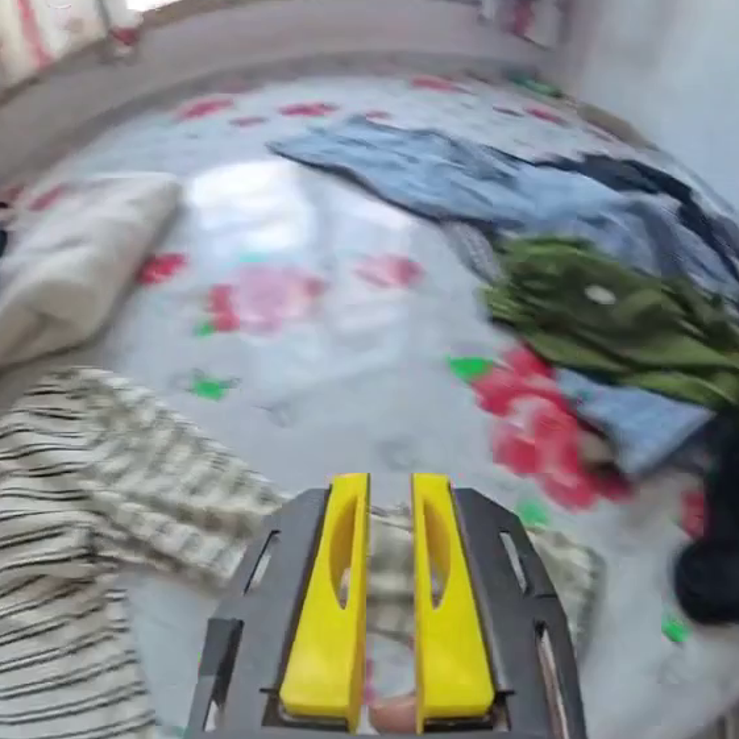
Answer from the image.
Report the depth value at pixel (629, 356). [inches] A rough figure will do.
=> 17
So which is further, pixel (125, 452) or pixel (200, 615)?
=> pixel (125, 452)
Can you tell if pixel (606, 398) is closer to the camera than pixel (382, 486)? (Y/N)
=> N
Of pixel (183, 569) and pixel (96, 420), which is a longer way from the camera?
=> pixel (96, 420)
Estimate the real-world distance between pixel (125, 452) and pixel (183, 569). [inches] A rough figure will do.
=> 6
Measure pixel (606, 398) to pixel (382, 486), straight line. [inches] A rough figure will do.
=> 12
